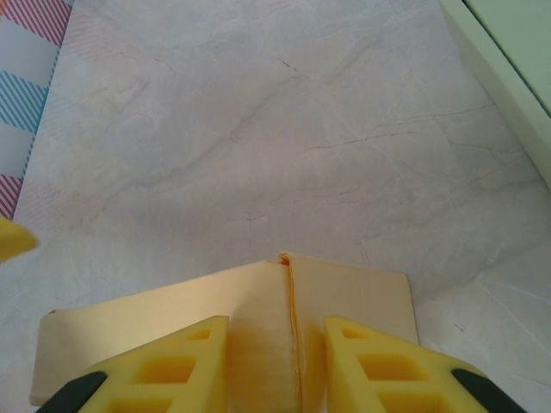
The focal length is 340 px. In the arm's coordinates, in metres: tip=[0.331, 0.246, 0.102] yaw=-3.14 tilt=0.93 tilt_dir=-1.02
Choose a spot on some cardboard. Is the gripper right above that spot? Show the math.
Cardboard: pixel (276, 305)
Spot straight below the gripper: (276, 335)
Error right in the image ≈ 0.005 m
Error up in the image ≈ 0.008 m
Image right, in the arm's axes = (cos(yaw), sin(yaw)) = (cos(-3.14), sin(-3.14)) = (-1.000, -0.002)
Image up, in the arm's axes = (-sin(yaw), cos(yaw)) = (0.002, -1.000)
Move = error right · image right + error up · image up = 0.005 · (-1.000, -0.002) + 0.008 · (0.002, -1.000) = (-0.005, -0.008) m
Target = tip + move = (0.331, 0.246) + (-0.005, -0.008) = (0.326, 0.238) m
Length of the move = √((-0.005)² + (-0.008)²) = 0.009 m
Lined up (within 0.02 m)? 0.009 < 0.02, so yes
